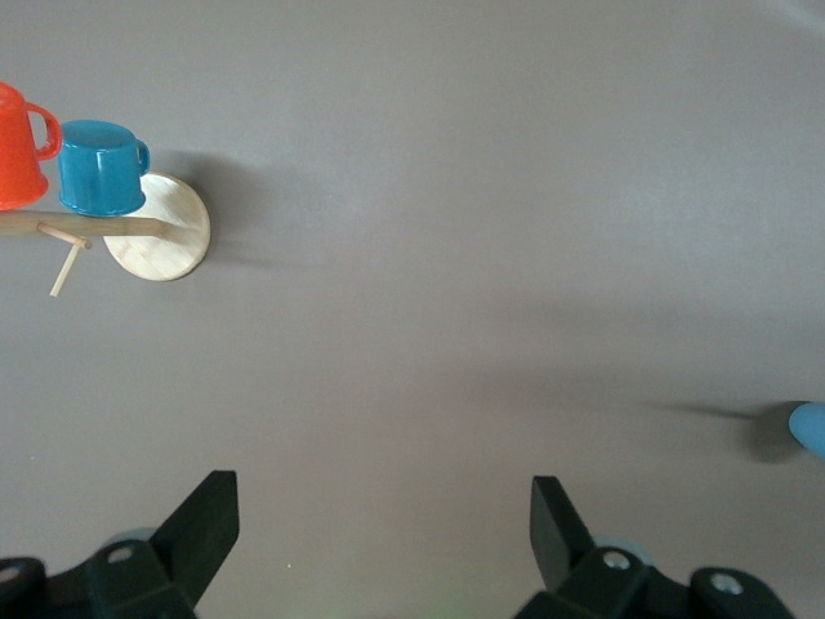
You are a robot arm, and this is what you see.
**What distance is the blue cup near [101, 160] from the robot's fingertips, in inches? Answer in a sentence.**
The Euclidean distance from the gripper fingertips to the blue cup near [101, 160] is 17.6 inches.

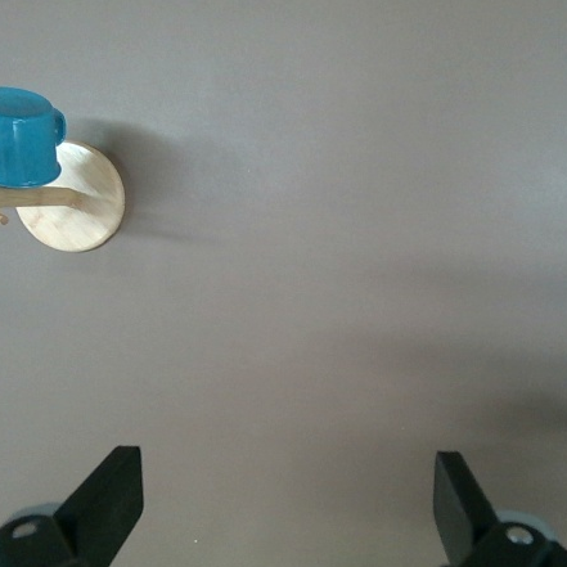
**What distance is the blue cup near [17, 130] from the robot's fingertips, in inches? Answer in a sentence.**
The Euclidean distance from the gripper fingertips to the blue cup near [17, 130] is 16.8 inches.

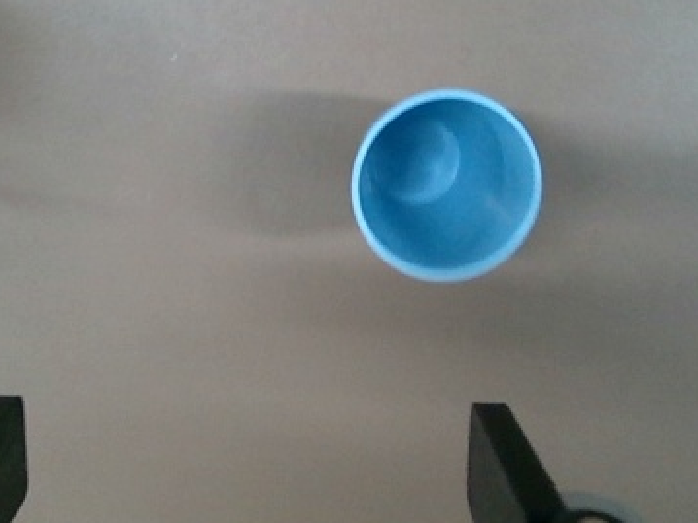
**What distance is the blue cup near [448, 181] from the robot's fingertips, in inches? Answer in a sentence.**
The Euclidean distance from the gripper fingertips to the blue cup near [448, 181] is 10.8 inches.

